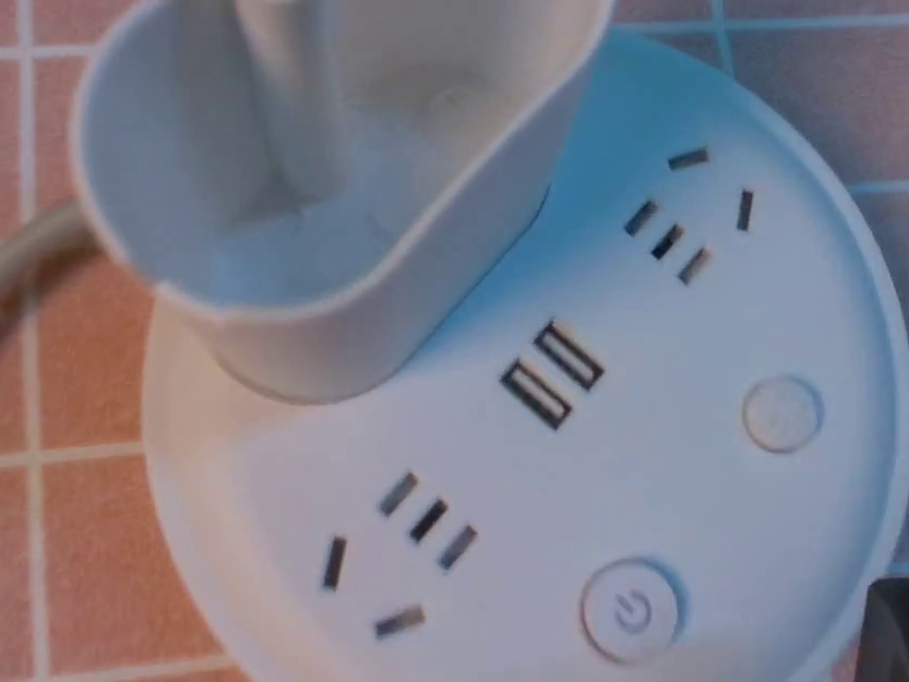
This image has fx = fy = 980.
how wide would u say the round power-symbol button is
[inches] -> approximately 0.6 in
